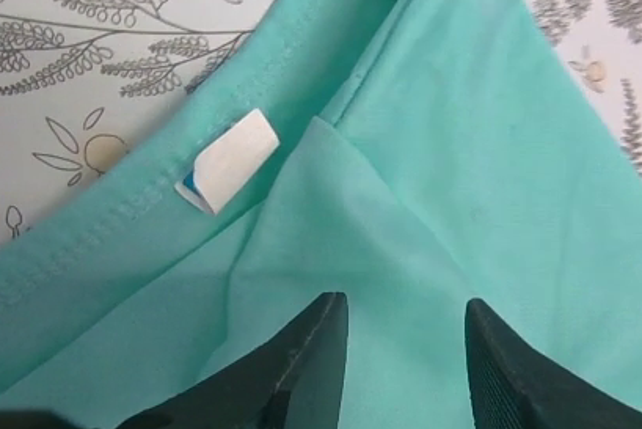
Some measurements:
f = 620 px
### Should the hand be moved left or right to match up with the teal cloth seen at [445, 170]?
Right, no doubt.

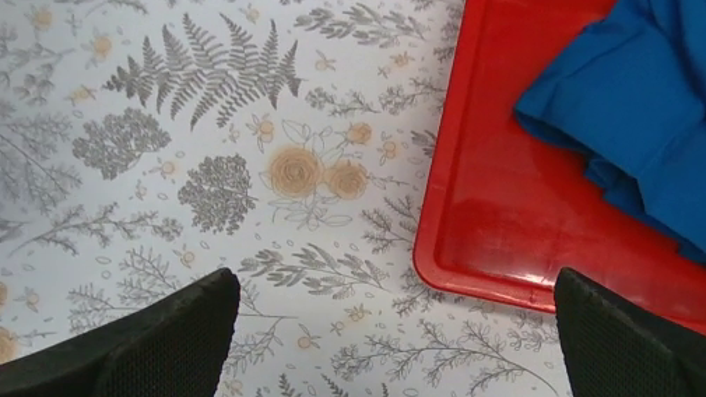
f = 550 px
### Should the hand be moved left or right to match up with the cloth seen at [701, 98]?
Right, no doubt.

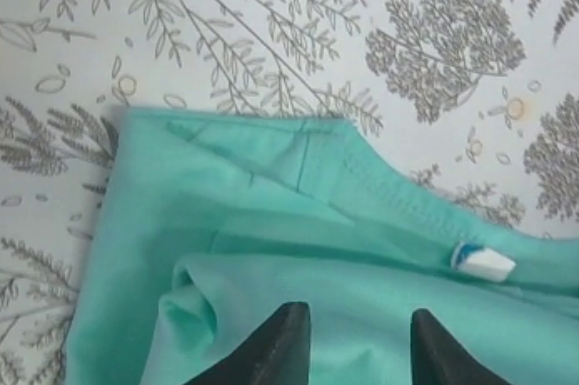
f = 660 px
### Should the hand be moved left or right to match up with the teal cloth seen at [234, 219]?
Left, no doubt.

